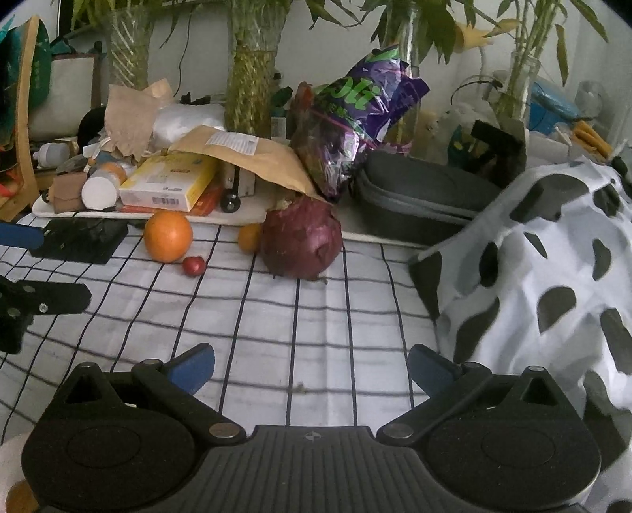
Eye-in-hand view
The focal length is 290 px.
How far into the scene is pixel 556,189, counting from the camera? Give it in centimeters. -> Estimated at 20.7 centimeters.
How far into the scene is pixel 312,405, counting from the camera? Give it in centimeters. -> Estimated at 19.4 centimeters.
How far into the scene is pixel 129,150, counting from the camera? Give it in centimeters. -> Estimated at 32.6 centimeters.
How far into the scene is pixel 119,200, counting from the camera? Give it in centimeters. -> Estimated at 32.4 centimeters.
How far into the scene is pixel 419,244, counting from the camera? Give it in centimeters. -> Estimated at 31.4 centimeters.
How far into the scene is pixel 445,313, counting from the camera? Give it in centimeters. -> Estimated at 25.1 centimeters.
